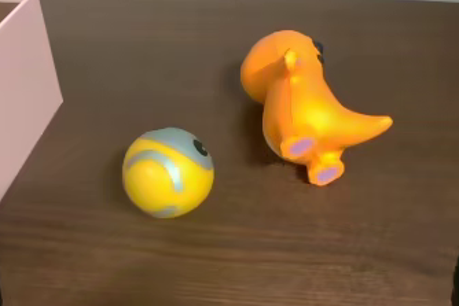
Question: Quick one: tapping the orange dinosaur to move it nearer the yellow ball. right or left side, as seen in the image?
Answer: right

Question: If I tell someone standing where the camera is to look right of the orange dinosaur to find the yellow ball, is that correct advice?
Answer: no

